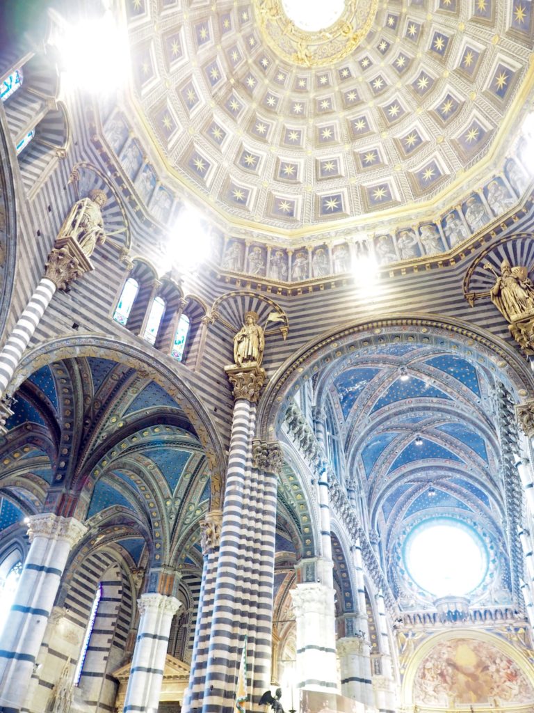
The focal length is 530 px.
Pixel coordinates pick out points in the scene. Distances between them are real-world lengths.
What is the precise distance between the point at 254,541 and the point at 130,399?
21.7 ft

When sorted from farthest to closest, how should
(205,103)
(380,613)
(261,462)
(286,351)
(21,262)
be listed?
1. (380,613)
2. (205,103)
3. (286,351)
4. (261,462)
5. (21,262)

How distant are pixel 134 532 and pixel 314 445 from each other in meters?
9.72

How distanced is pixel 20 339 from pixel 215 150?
12601 millimetres

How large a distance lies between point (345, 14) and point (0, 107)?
16323 mm

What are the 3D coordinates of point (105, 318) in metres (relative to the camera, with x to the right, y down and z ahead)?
(-4.35, -1.02, 14.13)

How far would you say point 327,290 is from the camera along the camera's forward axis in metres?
18.5

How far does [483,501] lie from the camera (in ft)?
99.0

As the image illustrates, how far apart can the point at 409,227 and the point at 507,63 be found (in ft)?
20.0

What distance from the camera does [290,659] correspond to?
26.1 meters

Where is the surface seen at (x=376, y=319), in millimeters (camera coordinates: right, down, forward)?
(3529, -1176, 16922)

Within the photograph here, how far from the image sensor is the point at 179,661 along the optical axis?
23734 millimetres

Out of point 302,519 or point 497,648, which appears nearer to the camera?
point 302,519

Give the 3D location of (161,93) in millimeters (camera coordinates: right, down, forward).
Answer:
(-3745, -9332, 18672)

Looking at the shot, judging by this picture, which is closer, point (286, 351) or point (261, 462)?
point (261, 462)

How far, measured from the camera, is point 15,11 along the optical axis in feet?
15.3

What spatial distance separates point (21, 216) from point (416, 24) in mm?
17341

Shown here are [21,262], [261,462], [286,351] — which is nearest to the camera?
[21,262]

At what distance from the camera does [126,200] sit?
1639 cm

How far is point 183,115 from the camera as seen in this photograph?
19.7 metres

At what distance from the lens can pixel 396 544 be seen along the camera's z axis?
31344mm

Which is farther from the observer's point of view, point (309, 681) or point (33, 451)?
point (33, 451)

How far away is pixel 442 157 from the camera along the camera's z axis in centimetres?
1986
